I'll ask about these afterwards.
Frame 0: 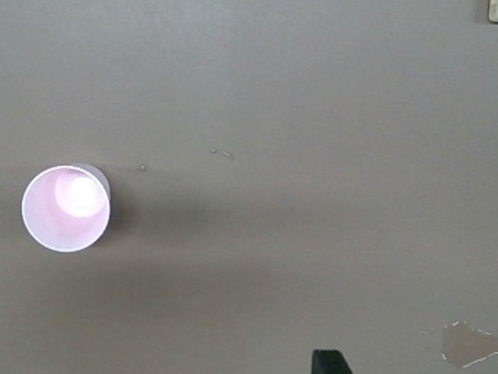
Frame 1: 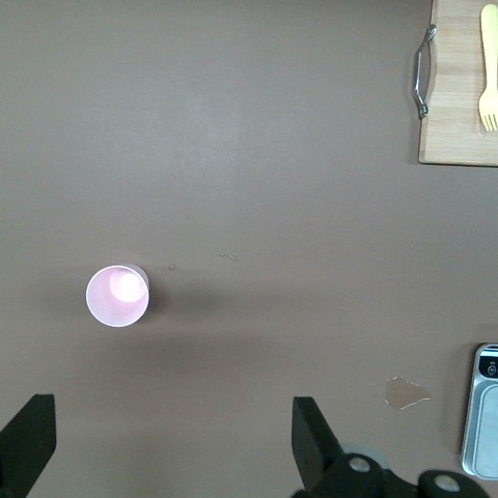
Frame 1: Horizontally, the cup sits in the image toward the left.
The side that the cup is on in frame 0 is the left.
